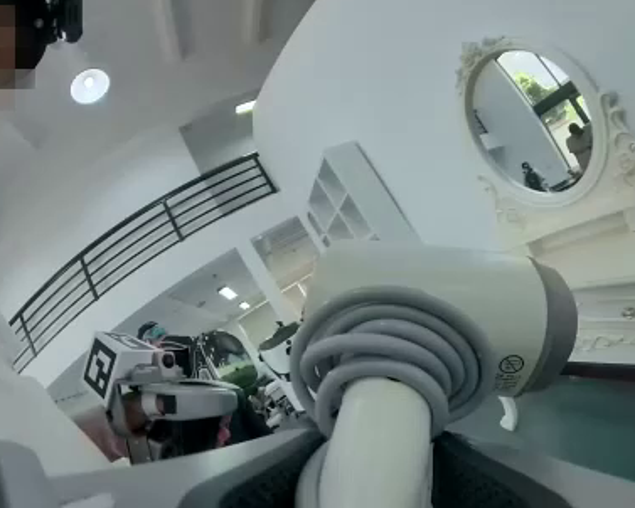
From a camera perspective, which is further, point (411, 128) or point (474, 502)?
point (411, 128)

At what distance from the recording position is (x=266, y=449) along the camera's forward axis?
62 mm

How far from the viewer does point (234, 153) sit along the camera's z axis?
4.345 meters

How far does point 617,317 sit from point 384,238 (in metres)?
1.351

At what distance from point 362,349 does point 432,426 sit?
1.47 inches

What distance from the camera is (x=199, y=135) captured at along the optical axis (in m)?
4.384

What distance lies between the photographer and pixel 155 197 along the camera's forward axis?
159.03 inches

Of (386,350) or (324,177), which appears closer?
(386,350)

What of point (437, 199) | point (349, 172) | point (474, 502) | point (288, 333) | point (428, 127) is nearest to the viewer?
point (474, 502)

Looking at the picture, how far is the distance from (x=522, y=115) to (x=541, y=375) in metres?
1.130

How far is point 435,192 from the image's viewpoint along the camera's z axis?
136.8cm

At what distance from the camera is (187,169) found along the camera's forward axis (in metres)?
4.267

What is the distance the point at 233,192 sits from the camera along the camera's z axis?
4163 mm

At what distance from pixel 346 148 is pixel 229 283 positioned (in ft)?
13.301

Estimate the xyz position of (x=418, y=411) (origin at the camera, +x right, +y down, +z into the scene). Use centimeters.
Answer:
(3.1, 5.0, 6.6)

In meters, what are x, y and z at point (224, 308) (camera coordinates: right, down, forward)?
(-1.883, 1.031, 5.086)

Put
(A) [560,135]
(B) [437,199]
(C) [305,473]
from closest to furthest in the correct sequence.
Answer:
(C) [305,473], (A) [560,135], (B) [437,199]

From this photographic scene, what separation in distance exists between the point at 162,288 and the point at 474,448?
425.2cm

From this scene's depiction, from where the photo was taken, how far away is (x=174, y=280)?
3641mm

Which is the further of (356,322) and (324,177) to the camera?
(324,177)

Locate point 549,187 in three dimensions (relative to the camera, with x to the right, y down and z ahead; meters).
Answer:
(0.867, -0.318, 0.747)

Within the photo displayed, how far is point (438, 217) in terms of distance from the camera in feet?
4.685

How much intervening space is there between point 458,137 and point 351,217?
39.28 inches
